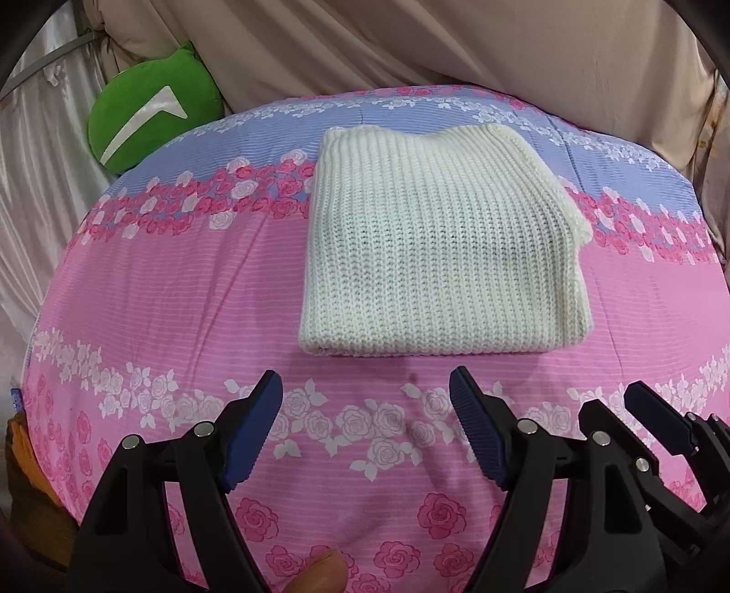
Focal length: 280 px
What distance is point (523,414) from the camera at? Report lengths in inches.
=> Point (523,414) is at a depth of 7.0 in.
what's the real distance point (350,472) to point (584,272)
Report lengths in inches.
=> A straight line from point (350,472) to point (584,272) would be 11.7 in long.
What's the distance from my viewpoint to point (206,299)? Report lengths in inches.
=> By my estimate, point (206,299) is 9.5 in from the camera.
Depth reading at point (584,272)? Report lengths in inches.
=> The photo places point (584,272) at a depth of 9.2 in.
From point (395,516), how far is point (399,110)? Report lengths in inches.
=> The segment joining point (395,516) and point (399,110) has a length of 19.5 in.
